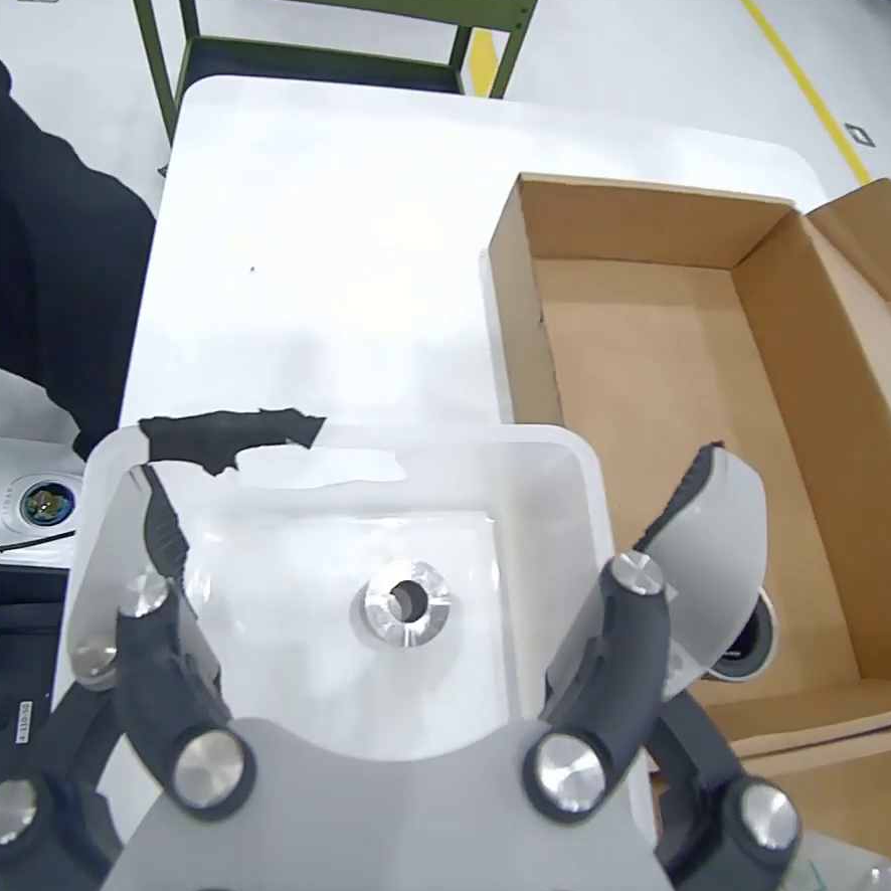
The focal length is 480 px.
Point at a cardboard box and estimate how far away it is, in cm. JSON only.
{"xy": [662, 321], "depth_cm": 34.7}
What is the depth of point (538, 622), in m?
0.236
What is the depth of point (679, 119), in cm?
143.9
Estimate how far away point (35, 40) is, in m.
1.171
